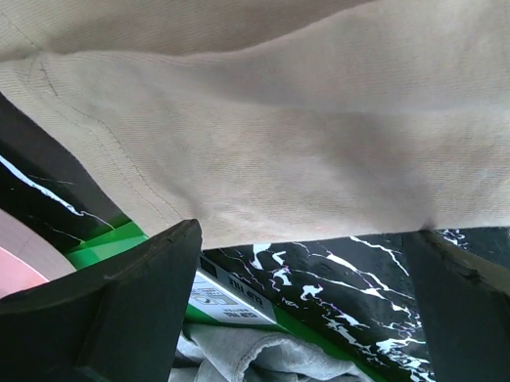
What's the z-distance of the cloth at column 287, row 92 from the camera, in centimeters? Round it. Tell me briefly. The camera is 10 cm from the cloth at column 287, row 92.
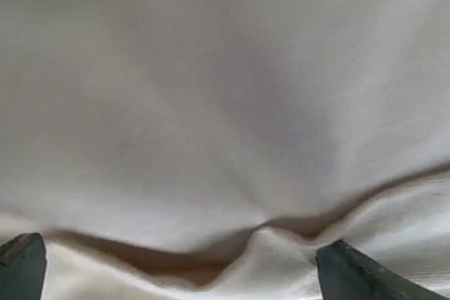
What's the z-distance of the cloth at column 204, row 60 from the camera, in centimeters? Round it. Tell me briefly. The camera is 12 cm from the cloth at column 204, row 60.
